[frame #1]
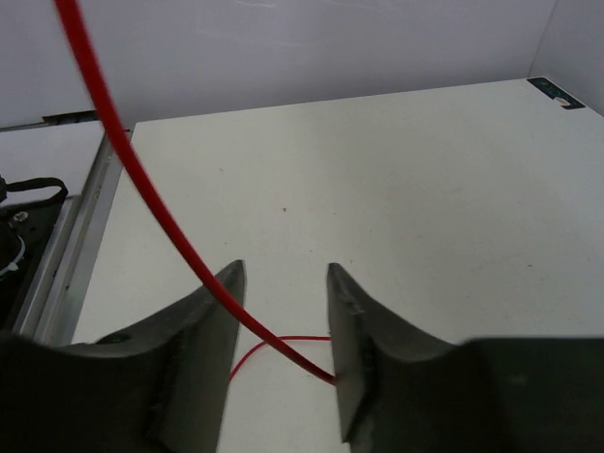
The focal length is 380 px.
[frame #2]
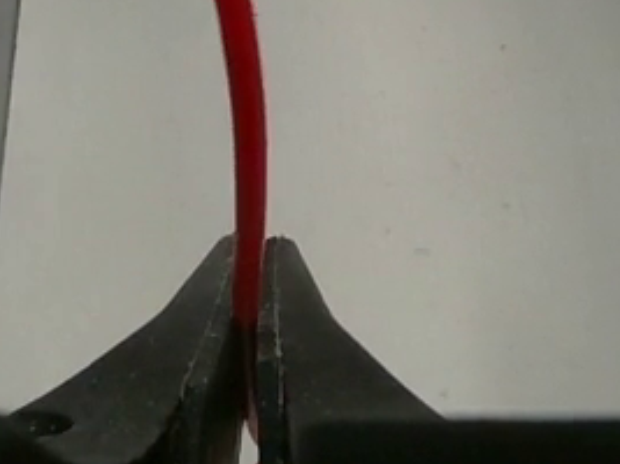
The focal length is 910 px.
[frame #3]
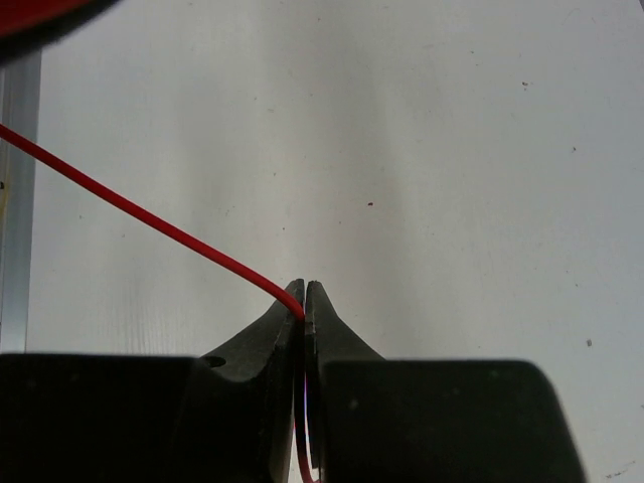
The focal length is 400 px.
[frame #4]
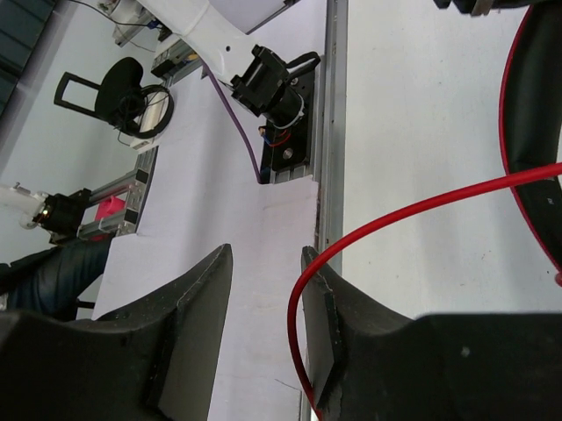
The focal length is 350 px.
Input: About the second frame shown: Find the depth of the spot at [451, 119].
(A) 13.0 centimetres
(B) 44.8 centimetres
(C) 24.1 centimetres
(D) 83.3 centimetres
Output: (B) 44.8 centimetres
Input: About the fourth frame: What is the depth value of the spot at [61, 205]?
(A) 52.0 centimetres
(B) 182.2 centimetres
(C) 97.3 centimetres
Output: (C) 97.3 centimetres
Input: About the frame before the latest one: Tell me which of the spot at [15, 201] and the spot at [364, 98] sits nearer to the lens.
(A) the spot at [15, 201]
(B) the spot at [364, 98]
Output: (A) the spot at [15, 201]
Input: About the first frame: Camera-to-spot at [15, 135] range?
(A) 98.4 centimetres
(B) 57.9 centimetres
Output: (B) 57.9 centimetres
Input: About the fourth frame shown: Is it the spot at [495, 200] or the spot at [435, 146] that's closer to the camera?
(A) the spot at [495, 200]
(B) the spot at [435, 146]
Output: (A) the spot at [495, 200]
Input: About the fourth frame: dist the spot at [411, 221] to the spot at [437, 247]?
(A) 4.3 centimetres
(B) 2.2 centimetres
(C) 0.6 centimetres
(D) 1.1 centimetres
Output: (A) 4.3 centimetres
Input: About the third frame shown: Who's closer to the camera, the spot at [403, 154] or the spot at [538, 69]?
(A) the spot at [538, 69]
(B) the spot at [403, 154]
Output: (B) the spot at [403, 154]
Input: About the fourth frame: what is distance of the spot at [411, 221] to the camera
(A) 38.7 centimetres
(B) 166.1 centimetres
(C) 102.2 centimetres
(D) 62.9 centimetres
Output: (A) 38.7 centimetres
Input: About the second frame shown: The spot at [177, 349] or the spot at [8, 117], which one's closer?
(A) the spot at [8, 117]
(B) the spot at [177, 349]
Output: (B) the spot at [177, 349]
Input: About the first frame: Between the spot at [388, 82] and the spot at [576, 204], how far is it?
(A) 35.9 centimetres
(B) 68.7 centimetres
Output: (A) 35.9 centimetres
